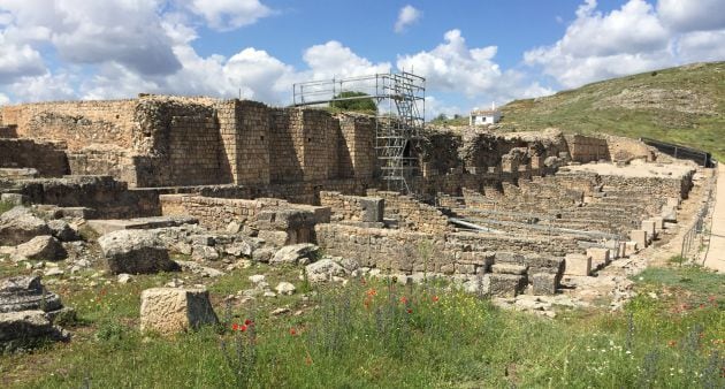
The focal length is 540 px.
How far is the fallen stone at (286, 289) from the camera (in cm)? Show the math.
Edge pixels: (274, 287), (296, 290)
Real size: about 29.4 cm
Apparent size = sqrt((296 - 274)^2 + (290 - 287)^2) = 22 px
Distance = focal length * real size / apparent size = 540 * 29.4 / 22 = 721.6 cm
